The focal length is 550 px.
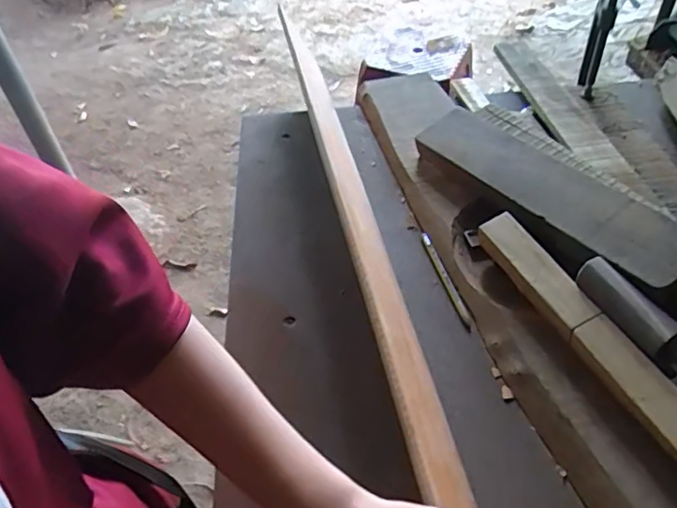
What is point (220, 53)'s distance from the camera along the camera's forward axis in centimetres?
256.6

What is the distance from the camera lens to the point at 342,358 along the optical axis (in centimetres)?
57.5

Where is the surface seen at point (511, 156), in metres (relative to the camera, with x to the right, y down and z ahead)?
(0.210, -0.118, 0.659)

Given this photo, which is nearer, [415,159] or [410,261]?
[410,261]

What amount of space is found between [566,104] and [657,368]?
19.27 inches

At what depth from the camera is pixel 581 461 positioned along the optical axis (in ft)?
1.516

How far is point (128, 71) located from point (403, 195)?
7.351 ft

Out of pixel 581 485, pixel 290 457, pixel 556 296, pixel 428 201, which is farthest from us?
pixel 428 201

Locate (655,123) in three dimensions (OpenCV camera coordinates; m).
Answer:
(0.481, -0.198, 0.815)

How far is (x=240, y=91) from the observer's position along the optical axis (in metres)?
2.409

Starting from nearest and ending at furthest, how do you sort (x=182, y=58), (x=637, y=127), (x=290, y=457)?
(x=290, y=457)
(x=637, y=127)
(x=182, y=58)

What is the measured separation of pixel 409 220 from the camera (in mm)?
702

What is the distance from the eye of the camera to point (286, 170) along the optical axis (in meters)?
0.806

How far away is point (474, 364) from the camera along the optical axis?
1.819ft

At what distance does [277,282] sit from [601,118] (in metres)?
0.534

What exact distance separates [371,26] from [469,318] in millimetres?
2405

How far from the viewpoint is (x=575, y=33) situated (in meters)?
2.474

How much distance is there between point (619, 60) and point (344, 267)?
221.5 centimetres

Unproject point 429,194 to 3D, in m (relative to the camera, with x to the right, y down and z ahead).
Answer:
(0.118, -0.077, 0.710)

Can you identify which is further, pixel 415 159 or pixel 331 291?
pixel 415 159

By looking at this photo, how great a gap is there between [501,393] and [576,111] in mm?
488

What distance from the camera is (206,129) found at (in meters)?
2.235

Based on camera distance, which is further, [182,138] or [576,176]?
[182,138]
